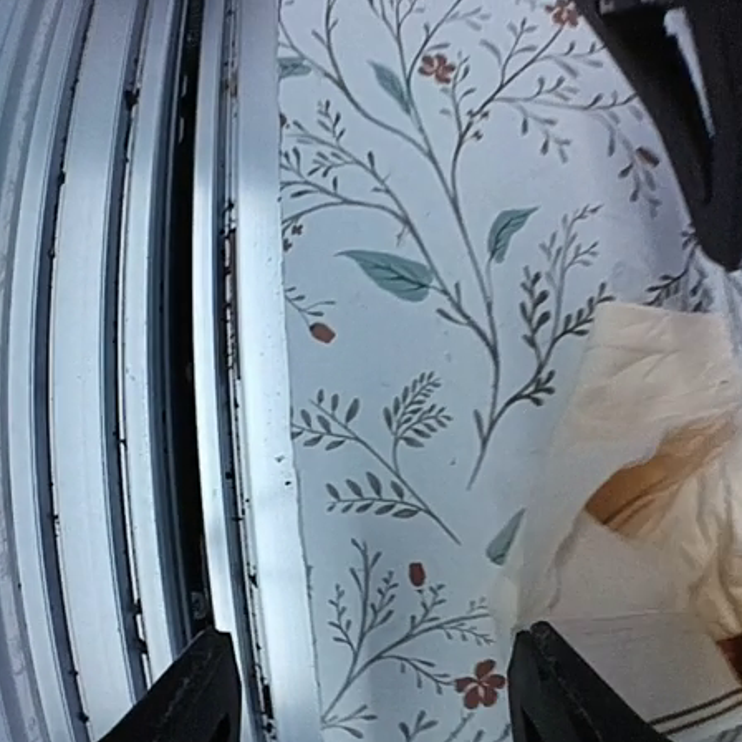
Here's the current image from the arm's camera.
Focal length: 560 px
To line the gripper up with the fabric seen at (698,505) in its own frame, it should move 11 cm to the right and 2 cm down.
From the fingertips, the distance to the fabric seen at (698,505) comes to 12 cm.
